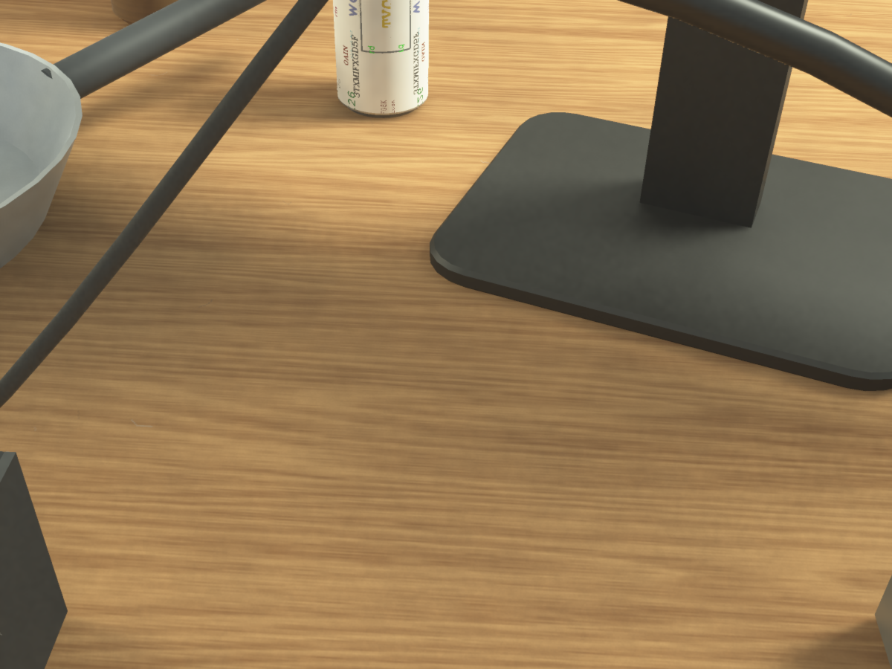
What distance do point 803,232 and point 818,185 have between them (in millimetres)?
48

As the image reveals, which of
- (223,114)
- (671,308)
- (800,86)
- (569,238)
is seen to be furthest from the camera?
(800,86)

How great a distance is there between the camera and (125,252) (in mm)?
206

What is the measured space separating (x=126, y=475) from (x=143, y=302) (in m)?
0.106

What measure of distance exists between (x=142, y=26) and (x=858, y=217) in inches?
15.14

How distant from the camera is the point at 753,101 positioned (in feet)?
1.566

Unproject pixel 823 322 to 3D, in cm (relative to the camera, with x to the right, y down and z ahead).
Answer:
(16.1, -0.5, 45.7)

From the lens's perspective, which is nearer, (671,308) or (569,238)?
(671,308)

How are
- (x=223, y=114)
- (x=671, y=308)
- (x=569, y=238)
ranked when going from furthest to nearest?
1. (x=569, y=238)
2. (x=671, y=308)
3. (x=223, y=114)

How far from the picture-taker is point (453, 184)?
560 millimetres

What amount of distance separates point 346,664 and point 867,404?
23.5cm

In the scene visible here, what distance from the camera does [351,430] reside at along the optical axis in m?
0.415

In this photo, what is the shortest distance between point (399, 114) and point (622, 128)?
0.415 ft

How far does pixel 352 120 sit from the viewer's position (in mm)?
613

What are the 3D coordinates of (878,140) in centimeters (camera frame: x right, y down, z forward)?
(24.5, -11.0, 60.6)

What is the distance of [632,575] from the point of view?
36.2 centimetres

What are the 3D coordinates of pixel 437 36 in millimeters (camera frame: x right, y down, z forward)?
(-6, -196, 706)

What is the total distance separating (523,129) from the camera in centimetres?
58.7

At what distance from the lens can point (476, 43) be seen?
0.699m

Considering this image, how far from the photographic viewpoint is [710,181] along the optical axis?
0.508 meters

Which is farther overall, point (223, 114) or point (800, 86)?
point (800, 86)

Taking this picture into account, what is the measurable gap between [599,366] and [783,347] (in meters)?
0.076
